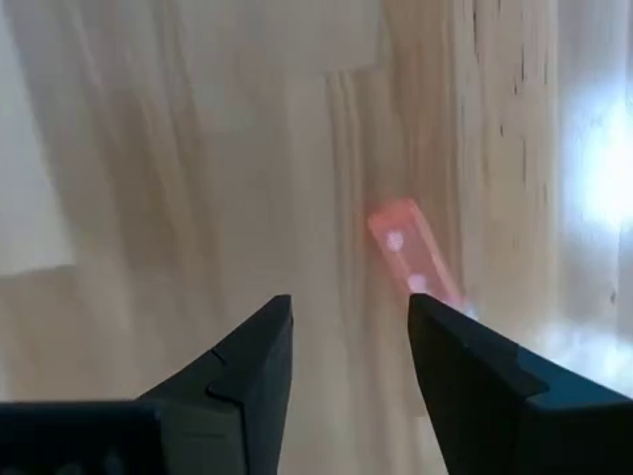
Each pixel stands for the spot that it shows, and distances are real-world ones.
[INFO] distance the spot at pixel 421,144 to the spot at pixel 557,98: 7.6 cm
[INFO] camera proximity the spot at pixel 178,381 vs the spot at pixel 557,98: The spot at pixel 178,381
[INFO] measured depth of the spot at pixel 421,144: 18.4 cm
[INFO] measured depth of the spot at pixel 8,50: 13.5 cm
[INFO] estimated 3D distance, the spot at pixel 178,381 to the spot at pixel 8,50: 13.3 cm
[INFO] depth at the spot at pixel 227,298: 17.1 cm
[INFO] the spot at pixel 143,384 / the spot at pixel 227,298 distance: 4.7 cm
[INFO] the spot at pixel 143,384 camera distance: 16.7 cm
